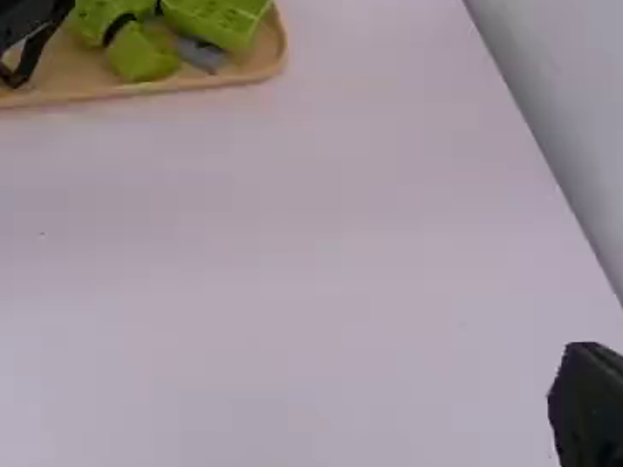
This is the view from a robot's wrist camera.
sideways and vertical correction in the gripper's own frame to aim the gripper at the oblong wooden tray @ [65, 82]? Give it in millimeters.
Left by 114 mm / down by 89 mm.

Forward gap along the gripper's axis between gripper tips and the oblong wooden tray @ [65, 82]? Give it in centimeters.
34.6 cm.

